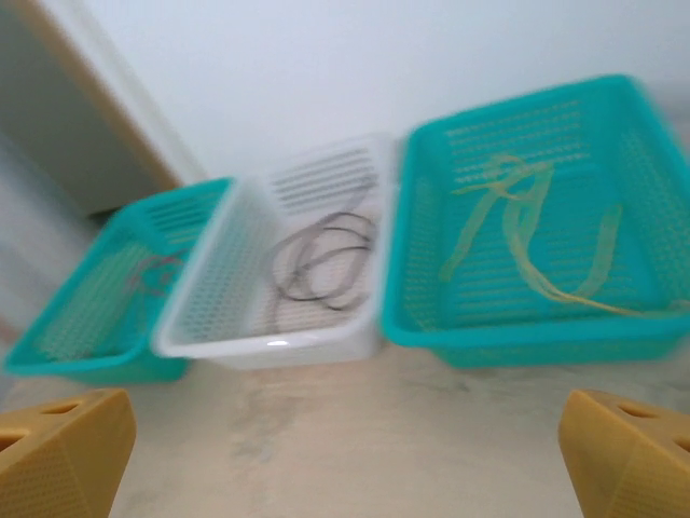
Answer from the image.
From where this photo was taken, how far away is the spot at x=313, y=300? Report lengths in metres. Leave out the unit.
0.559
Could you check if the spot at x=323, y=259 is closer to the camera than 0.25 m?
No
In this photo, does the spot at x=51, y=96 lie less than 1.4 m from the point the shot was taken from?
Yes
The spot at x=389, y=426 — depth? Report lengths in metres. Leave out the unit.
0.410
What's the camera's distance to the spot at x=493, y=442? Report lengths in metres. Leave out the unit.
0.364
camera to the spot at x=87, y=223 distance pls
Report lengths in metres. Leave out the unit.
0.913
Give me the direct distance from the spot at x=323, y=259 to the spot at x=493, y=442. Report lengths in metres. Leave out the unit.
0.329
